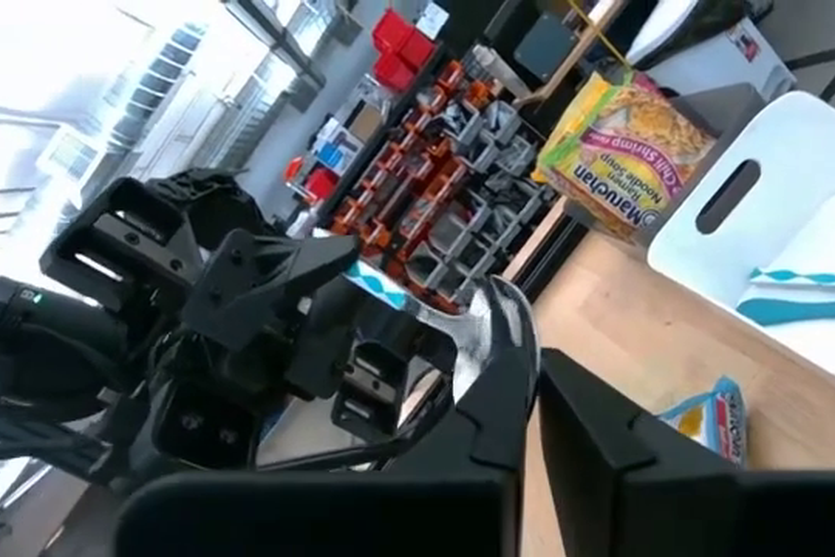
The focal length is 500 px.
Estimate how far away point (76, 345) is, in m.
0.247
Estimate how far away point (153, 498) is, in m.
0.035
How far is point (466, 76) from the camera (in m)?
2.193
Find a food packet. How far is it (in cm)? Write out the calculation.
Position in the image: (623, 149)
Endpoints: (586, 206), (662, 97)
Size in the image = sqrt((662 - 586)^2 + (206 - 97)^2) = 133 px
True size: about 11.9 cm
Depth = focal length * true size / size in the image = 500 * 11.9 / 133 = 44.7 cm
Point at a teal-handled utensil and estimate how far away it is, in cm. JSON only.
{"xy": [767, 311], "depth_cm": 31.8}
